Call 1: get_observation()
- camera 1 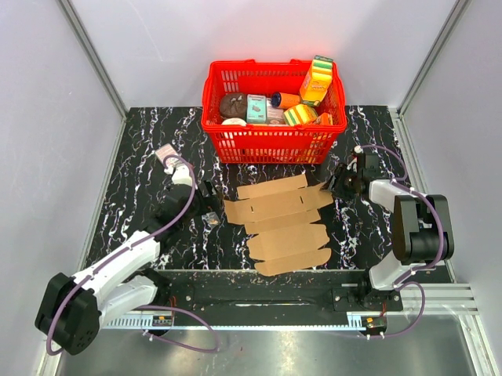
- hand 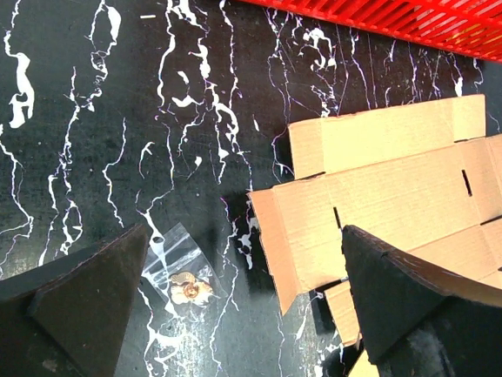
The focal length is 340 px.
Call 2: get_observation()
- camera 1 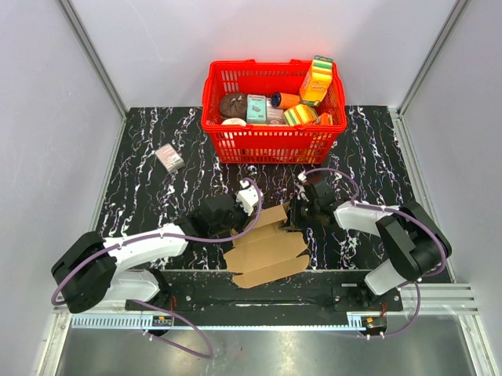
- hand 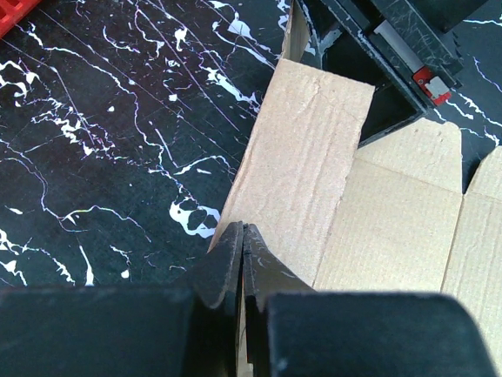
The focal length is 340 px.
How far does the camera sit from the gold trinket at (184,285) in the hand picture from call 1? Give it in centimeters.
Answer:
23.8 centimetres from the camera.
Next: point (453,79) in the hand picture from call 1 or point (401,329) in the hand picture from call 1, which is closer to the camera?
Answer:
Pretty sure it's point (401,329) in the hand picture from call 1.
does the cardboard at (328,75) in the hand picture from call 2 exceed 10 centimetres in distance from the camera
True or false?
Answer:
true
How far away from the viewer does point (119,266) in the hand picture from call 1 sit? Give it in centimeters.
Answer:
Maybe 11.8 centimetres.
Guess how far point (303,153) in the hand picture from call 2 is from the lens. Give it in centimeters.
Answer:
That's 16.2 centimetres.
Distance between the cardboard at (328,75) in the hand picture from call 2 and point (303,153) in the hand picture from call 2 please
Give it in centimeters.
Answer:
Approximately 4.3 centimetres.
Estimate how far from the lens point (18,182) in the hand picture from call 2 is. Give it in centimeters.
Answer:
That's 24.9 centimetres.
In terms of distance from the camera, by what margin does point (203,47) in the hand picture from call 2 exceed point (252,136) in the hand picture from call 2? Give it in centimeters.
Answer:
Point (203,47) in the hand picture from call 2 is farther by 10.9 centimetres.
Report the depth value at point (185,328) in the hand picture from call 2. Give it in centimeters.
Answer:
Maybe 3.4 centimetres.
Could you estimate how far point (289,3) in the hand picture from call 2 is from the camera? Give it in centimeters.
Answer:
Looks like 28.1 centimetres.
